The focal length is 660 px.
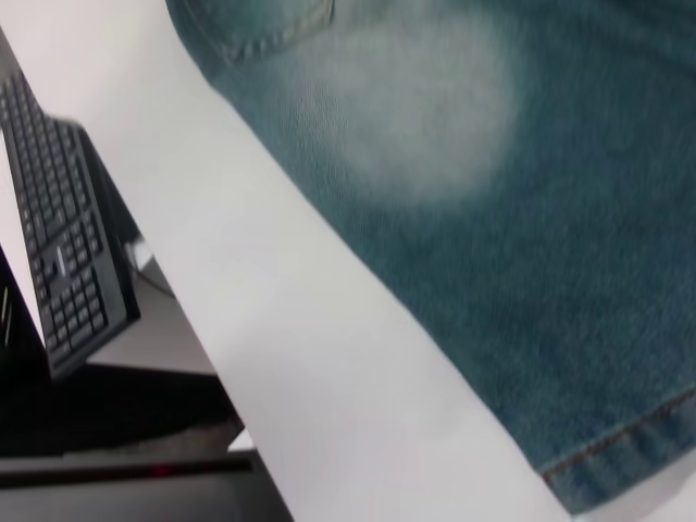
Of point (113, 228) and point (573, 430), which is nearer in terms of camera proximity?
point (573, 430)

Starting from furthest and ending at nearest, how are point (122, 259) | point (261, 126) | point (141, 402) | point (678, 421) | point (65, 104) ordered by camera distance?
point (141, 402) > point (122, 259) > point (65, 104) > point (261, 126) > point (678, 421)

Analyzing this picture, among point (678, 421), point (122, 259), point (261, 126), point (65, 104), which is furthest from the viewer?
point (122, 259)

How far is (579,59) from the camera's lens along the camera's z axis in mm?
253

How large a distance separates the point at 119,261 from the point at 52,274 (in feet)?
0.355

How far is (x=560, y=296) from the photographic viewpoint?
0.236 m

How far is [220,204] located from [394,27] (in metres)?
0.125

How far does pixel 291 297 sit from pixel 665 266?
15.9 cm

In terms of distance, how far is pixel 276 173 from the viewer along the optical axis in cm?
32.9

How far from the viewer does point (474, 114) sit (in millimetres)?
273

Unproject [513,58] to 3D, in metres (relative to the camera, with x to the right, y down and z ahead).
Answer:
(0.064, -0.083, 0.268)

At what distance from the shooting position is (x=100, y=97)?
0.427 meters

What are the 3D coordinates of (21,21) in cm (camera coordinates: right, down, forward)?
(-25.5, -18.4, 50.6)

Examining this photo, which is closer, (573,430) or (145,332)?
(573,430)

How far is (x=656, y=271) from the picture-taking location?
22.2 cm

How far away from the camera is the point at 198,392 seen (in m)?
0.952

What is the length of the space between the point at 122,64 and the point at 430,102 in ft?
0.760

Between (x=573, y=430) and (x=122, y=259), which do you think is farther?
(x=122, y=259)

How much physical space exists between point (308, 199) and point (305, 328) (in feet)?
0.196

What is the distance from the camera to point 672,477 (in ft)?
0.683

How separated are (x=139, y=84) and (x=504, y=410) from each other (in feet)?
0.985

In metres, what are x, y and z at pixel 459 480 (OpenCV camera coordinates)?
(0.039, 0.081, 0.246)

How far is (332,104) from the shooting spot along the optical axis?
12.36 inches
